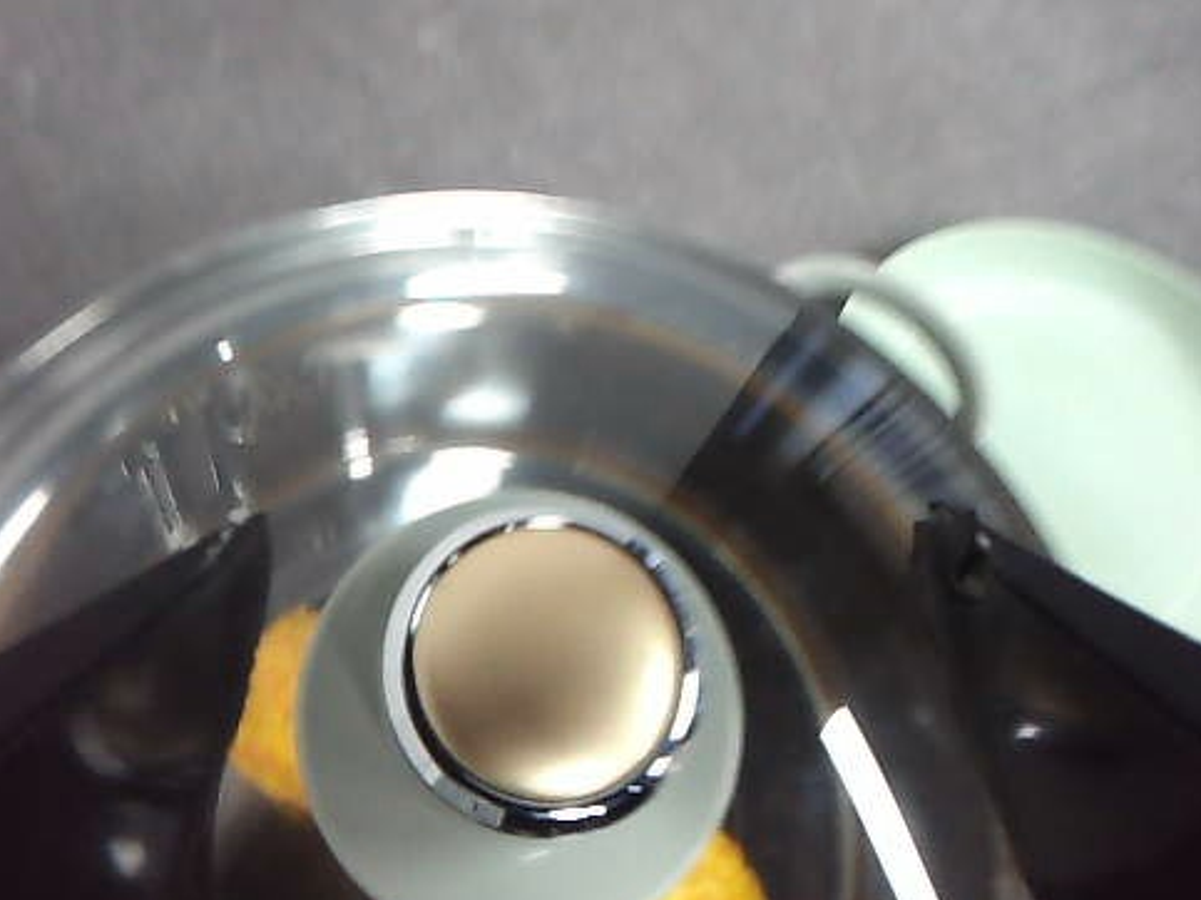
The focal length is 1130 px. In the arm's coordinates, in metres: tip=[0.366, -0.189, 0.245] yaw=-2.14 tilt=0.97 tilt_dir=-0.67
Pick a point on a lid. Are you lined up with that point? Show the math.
Lid: pixel (685, 632)
Spot straight below the gripper: (558, 650)
Offset right in the picture: about 0.020 m
Offset up in the picture: about 0.004 m
Picture right, in the arm's axes = (cos(yaw), sin(yaw)) = (cos(-2.14), sin(-2.14)) = (-0.539, -0.842)
Picture up, in the arm's axes = (-sin(yaw), cos(yaw)) = (0.842, -0.539)
Move = offset right * picture right + offset up * picture up = 0.020 * (-0.539, -0.842) + 0.004 * (0.842, -0.539) = (-0.007, -0.019) m
Target = tip + move = (0.366, -0.189) + (-0.007, -0.019) = (0.359, -0.208) m
Length of the move = sqrt((-0.007)^2 + (-0.019)^2) = 0.02025 m
Lined up (within 0.02 m)? 0.02025 >= 0.02, so no
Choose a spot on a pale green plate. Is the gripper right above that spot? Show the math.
Pale green plate: pixel (1177, 463)
Spot straight below the gripper: (558, 650)
Offset right in the picture: about 0.256 m
Offset up in the picture: about 0.145 m
Picture right, in the arm's axes = (cos(yaw), sin(yaw)) = (cos(-2.14), sin(-2.14)) = (-0.539, -0.842)
Picture up, in the arm's axes = (-sin(yaw), cos(yaw)) = (0.842, -0.539)
Move = offset right * picture right + offset up * picture up = 0.256 * (-0.539, -0.842) + 0.145 * (0.842, -0.539) = (-0.016, -0.294) m
Target = tip + move = (0.366, -0.189) + (-0.016, -0.294) = (0.350, -0.483) m
Length of the move = sqrt((-0.016)^2 + (-0.294)^2) = 0.294 m
Lined up (within 0.02 m)? 0.294 >= 0.02, so no
